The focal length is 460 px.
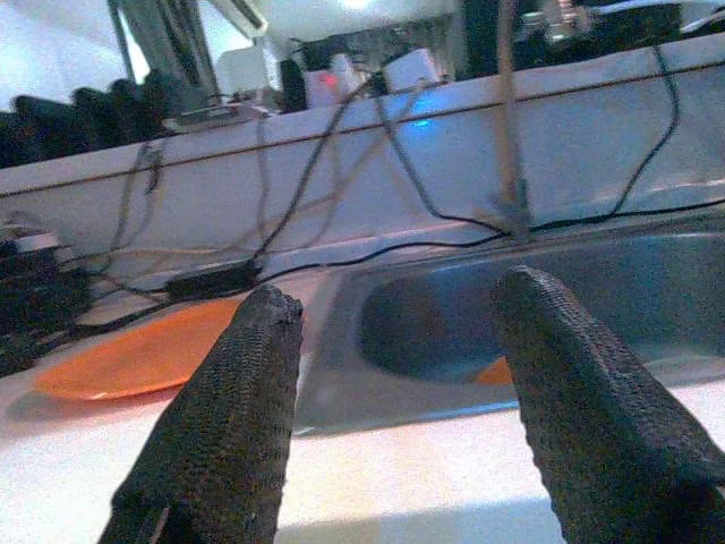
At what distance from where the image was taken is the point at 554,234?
66.0 centimetres

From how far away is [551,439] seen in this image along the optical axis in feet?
0.253

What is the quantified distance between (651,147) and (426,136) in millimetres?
325

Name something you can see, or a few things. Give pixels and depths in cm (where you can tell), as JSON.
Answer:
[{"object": "sink", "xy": [633, 285]}, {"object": "orange plate", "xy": [125, 358], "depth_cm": 44.7}]

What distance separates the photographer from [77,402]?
1.206ft

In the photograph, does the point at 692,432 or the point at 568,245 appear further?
the point at 568,245

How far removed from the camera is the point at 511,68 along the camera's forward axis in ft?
1.918

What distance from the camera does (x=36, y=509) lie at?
23.7 cm

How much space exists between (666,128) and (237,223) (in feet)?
2.108

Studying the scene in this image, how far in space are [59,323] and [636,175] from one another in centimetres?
84.6

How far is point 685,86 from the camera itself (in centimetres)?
62.7

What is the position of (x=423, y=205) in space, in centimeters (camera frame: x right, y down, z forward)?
(8.6, -10.3, 69.4)

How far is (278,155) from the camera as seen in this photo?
2.206 ft

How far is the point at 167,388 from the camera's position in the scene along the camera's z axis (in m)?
0.361

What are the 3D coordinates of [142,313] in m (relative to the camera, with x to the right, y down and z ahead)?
(-0.297, 0.053, 0.601)

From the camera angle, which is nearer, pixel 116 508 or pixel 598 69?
pixel 116 508

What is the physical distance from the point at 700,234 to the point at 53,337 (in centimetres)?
81.6
